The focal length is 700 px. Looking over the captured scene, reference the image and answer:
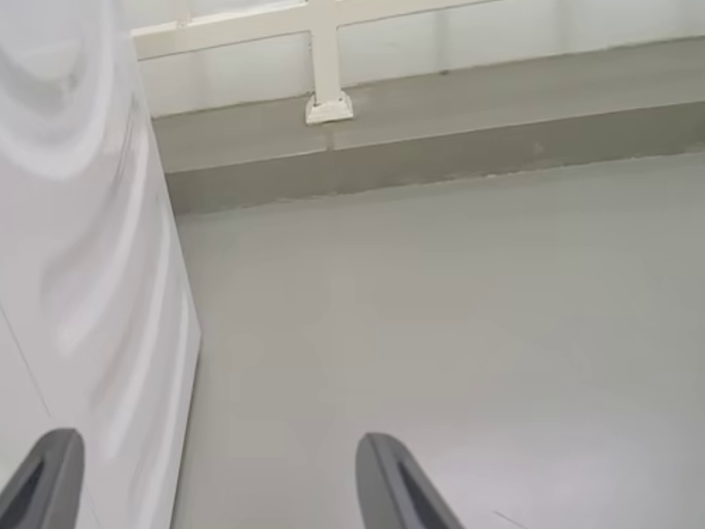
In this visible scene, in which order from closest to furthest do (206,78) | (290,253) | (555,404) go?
(555,404) < (290,253) < (206,78)

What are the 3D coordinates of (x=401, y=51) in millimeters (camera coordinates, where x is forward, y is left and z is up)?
(1111, -68, 317)

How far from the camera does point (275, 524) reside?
54.1cm

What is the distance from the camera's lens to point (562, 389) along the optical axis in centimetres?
65.0

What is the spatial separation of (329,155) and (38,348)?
667 millimetres

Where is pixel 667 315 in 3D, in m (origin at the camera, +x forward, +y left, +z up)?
(0.724, -0.292, -0.052)

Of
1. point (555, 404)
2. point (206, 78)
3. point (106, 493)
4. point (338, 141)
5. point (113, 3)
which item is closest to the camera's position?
point (106, 493)

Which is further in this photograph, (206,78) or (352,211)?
(206,78)

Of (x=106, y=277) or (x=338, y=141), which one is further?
(x=338, y=141)

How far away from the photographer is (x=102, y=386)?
1.325 feet

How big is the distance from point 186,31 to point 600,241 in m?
0.575

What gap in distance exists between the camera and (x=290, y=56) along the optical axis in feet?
3.527

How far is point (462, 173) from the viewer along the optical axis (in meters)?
0.987

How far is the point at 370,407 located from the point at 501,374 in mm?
124

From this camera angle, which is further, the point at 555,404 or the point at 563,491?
the point at 555,404

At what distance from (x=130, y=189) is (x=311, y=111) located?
551mm

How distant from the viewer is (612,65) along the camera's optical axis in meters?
1.098

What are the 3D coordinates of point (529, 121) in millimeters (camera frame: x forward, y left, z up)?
(969, -219, 178)

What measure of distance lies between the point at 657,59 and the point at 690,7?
98 millimetres

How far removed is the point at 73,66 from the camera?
0.407 metres

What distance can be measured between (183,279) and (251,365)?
11.6 centimetres

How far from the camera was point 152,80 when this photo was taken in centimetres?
108.1

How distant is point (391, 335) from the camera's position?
729mm
